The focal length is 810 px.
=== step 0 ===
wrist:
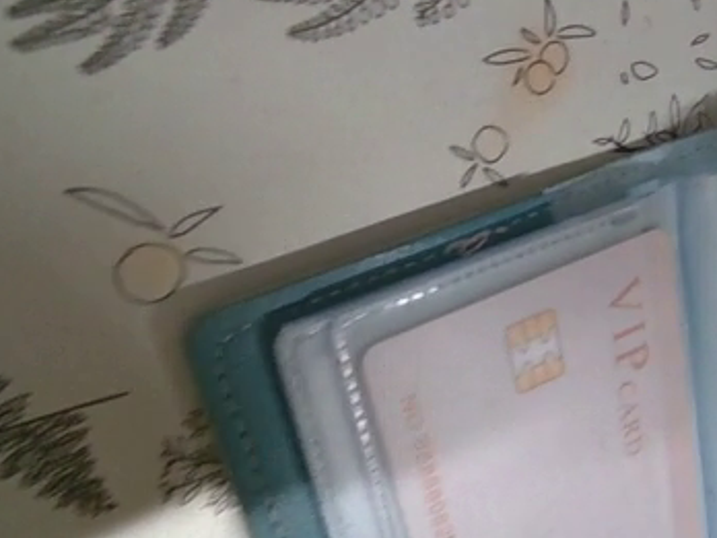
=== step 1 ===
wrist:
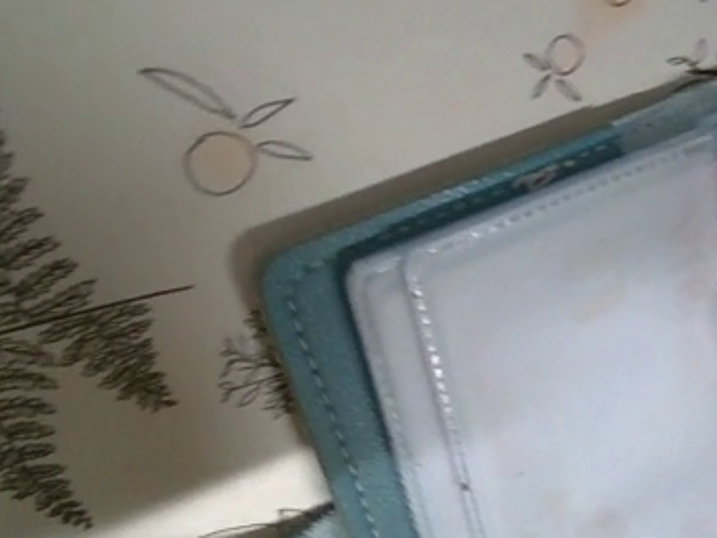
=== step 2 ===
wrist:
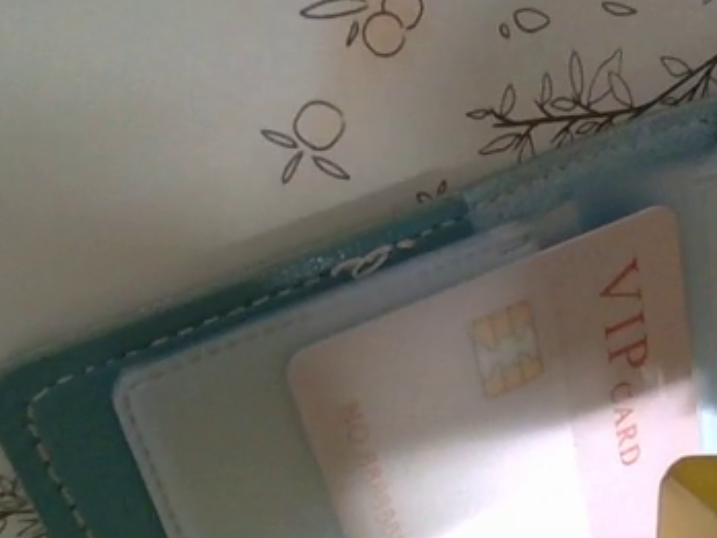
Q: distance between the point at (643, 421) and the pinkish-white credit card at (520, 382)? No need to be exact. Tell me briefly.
About 2 centimetres, straight-line.
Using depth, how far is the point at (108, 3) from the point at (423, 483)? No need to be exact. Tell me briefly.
Roughly 6 centimetres.
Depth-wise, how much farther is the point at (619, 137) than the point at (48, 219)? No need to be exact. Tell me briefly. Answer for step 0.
3 centimetres farther.
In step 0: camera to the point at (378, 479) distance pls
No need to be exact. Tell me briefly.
Its depth is about 11 centimetres.
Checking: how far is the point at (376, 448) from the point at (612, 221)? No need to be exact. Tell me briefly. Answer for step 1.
Just about 5 centimetres.
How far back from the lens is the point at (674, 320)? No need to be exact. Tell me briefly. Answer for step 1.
Estimated at 12 centimetres.
